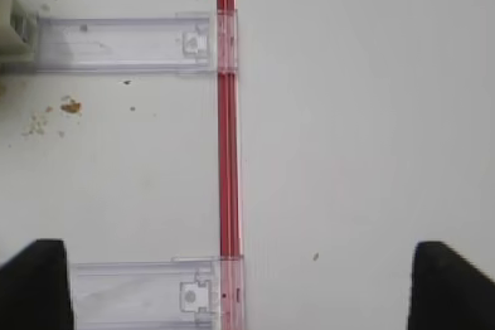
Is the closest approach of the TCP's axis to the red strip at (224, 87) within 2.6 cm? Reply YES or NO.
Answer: NO
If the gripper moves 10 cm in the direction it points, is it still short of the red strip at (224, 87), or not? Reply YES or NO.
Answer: YES
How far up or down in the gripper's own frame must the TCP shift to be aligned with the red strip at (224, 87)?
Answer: down 3.8 cm
